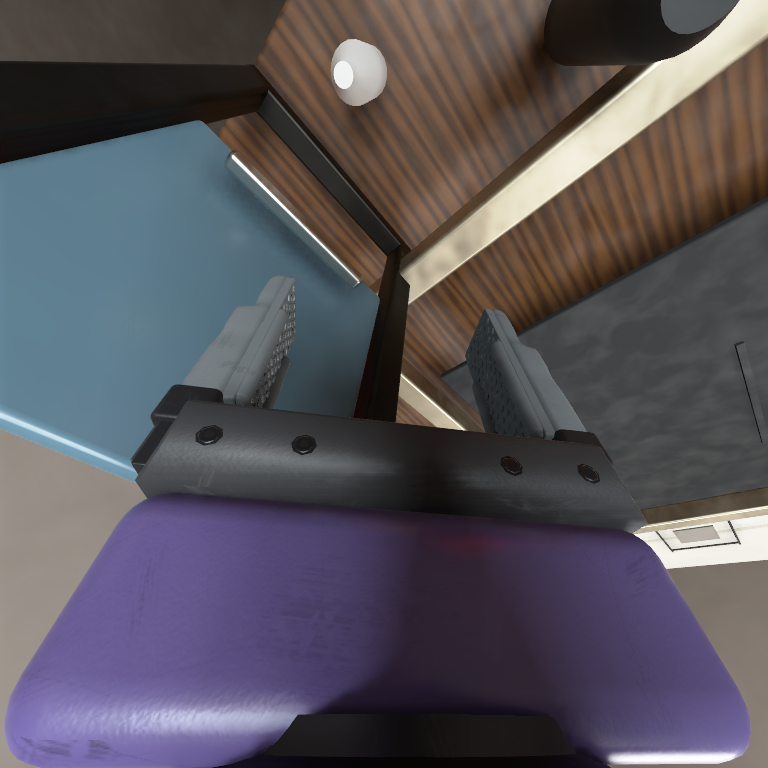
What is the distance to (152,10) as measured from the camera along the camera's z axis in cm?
84.3

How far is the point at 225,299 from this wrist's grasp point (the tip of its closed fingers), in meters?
0.11

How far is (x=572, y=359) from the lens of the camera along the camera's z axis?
0.44 metres

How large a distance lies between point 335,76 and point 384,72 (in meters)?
0.11

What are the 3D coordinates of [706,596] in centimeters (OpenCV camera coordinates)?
(209.8, 138.3, 204.5)

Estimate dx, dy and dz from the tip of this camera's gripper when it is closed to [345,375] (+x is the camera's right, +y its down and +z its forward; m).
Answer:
(-0.031, 0.024, 0.090)

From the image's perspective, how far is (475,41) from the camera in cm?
31.9

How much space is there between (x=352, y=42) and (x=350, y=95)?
37 mm

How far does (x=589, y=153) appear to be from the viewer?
0.29 metres

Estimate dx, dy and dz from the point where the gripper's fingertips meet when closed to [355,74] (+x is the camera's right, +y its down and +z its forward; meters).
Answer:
(-0.025, -0.223, 0.107)

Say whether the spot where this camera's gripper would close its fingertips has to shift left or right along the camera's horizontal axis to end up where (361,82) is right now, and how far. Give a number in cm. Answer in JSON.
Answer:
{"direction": "left", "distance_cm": 2.1}

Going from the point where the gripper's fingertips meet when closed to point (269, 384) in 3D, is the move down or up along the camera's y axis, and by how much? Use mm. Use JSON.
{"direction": "down", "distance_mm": 31}

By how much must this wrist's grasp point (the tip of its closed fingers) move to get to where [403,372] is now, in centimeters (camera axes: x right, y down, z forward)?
(3.0, 1.2, 36.7)

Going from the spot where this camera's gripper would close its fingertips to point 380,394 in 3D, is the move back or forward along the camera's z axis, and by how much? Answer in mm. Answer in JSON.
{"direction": "forward", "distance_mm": 97}

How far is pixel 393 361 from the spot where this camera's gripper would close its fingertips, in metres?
0.14

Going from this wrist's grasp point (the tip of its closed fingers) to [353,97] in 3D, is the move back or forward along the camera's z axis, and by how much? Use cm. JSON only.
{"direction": "forward", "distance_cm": 13.6}

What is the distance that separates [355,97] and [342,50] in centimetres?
3.1

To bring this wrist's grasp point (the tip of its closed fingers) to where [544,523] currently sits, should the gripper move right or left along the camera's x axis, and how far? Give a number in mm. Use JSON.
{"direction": "right", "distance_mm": 29}

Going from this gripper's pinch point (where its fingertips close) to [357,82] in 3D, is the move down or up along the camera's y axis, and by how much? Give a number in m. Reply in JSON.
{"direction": "up", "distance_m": 0.226}

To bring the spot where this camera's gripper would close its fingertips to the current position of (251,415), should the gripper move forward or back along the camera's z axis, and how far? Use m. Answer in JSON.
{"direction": "back", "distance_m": 0.086}
